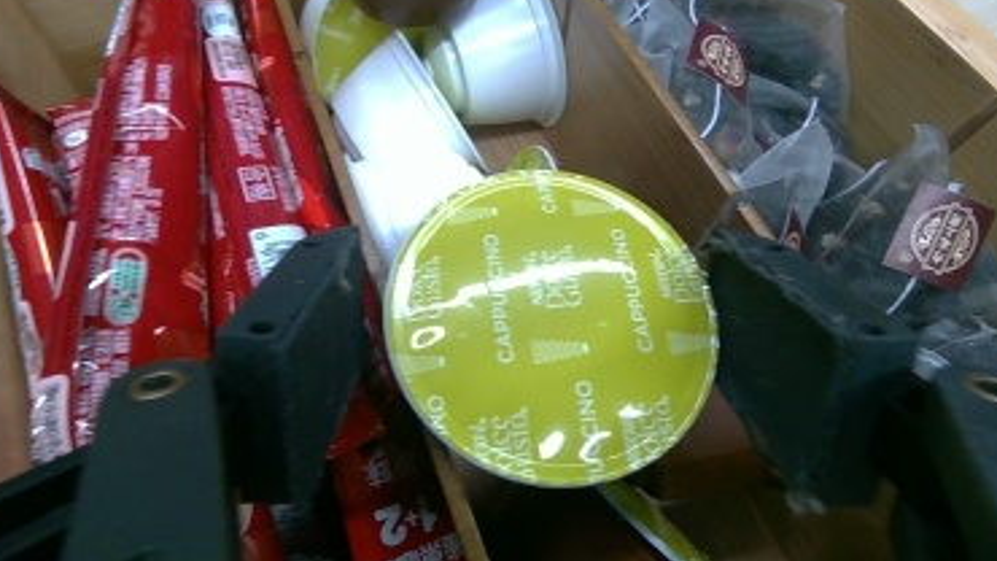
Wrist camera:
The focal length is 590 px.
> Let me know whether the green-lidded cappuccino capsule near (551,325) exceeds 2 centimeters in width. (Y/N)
Y
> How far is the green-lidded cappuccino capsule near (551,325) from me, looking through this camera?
8.3 centimeters
